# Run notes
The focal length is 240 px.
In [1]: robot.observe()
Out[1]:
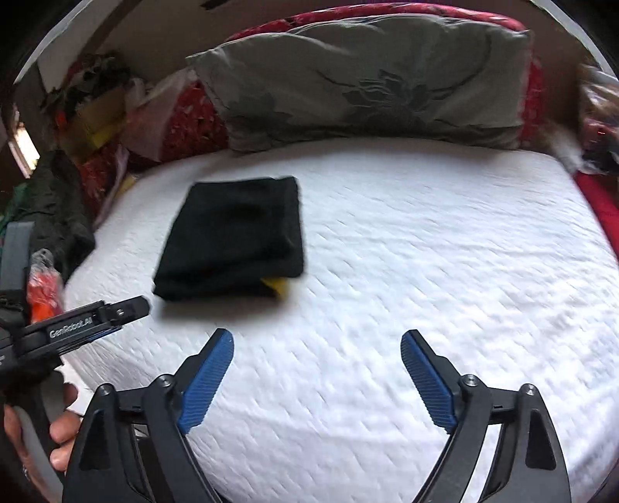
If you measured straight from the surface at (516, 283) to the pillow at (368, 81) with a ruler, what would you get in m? 0.364 metres
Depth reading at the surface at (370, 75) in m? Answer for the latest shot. 0.288 metres
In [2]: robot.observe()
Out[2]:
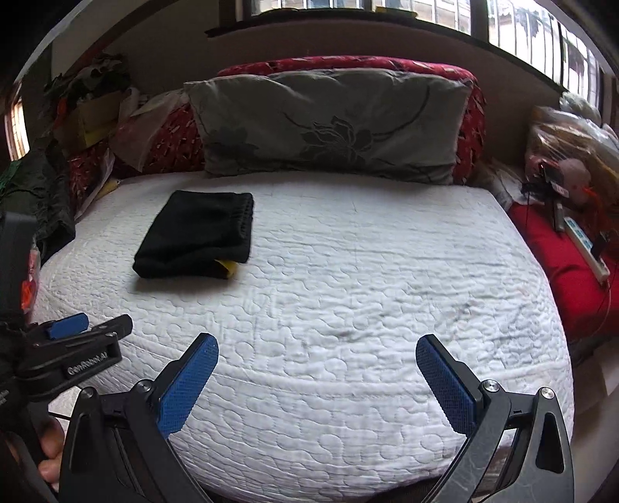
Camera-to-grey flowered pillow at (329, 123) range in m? 0.430 metres
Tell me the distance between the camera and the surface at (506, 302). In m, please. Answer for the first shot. 0.173 metres
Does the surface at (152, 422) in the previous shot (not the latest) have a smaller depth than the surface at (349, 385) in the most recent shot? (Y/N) Y
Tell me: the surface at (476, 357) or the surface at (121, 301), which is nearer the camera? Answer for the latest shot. The surface at (476, 357)
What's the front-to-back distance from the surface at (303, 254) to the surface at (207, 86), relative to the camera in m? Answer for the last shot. 0.064 metres
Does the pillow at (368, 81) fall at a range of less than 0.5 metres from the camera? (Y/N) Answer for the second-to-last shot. Y
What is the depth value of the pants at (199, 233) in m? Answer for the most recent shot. 0.280 metres
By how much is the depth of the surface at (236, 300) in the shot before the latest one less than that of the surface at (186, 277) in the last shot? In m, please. 0.056 metres
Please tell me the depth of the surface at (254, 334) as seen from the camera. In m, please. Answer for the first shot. 0.212 metres
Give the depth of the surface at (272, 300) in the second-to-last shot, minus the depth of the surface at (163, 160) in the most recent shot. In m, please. -0.386 metres
